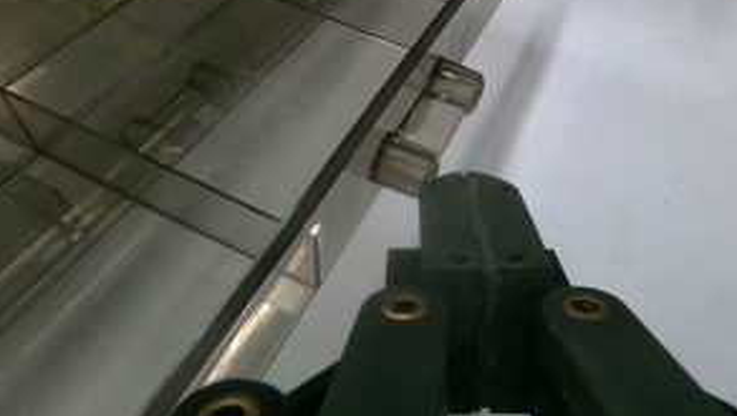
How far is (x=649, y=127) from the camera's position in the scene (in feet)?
0.576

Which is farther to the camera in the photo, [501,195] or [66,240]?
[66,240]

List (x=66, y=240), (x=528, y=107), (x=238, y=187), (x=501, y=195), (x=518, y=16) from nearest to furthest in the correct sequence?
1. (x=501, y=195)
2. (x=66, y=240)
3. (x=238, y=187)
4. (x=528, y=107)
5. (x=518, y=16)

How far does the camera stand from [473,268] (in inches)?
3.05

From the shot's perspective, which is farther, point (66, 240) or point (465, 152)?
point (465, 152)

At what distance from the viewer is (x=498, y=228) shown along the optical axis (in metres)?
0.087

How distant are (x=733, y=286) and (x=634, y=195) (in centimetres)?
3.6

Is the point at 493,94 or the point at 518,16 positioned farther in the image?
the point at 518,16

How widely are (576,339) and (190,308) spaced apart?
10.0 cm

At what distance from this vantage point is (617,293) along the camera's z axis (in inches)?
5.49

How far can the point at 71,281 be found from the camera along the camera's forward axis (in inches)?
5.58

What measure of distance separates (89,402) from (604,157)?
0.153 metres

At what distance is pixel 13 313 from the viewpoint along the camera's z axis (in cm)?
13.5

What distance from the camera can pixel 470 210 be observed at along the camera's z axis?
0.305 feet

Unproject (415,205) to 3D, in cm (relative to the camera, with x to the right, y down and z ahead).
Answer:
(1.4, -0.1, 15.4)

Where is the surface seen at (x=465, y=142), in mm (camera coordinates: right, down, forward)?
(31, -21, 171)

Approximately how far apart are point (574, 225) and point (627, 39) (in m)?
0.099

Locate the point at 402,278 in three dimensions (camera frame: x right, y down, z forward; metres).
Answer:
(0.005, 0.011, 0.085)

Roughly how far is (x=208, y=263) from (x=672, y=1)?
0.215 metres

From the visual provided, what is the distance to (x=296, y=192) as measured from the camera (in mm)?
158

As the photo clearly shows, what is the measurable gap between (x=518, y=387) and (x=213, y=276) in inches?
3.46

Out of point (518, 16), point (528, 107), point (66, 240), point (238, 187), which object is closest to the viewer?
point (66, 240)

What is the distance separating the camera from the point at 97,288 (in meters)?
0.141
